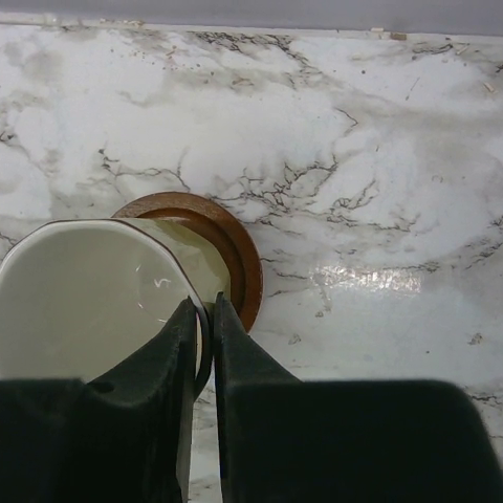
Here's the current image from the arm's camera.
the pale yellow-green ceramic mug fingertip range = 6.7 centimetres
